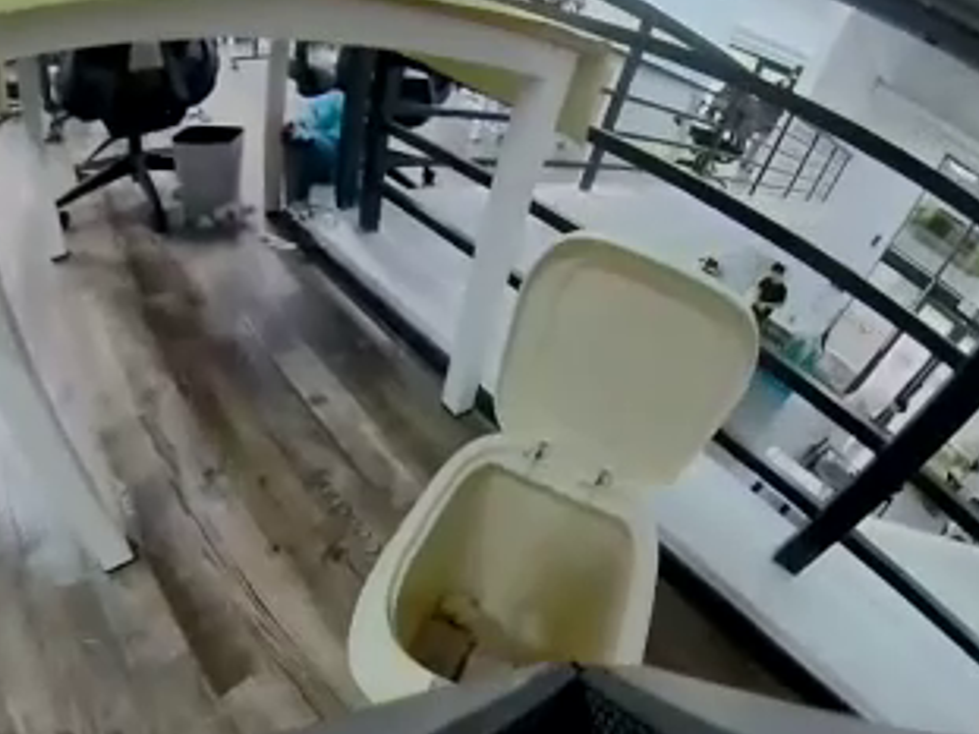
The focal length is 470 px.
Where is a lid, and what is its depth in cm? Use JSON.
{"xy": [628, 363], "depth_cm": 37.4}
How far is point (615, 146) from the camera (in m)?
0.750
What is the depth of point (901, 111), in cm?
456.6
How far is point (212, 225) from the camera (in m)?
1.278
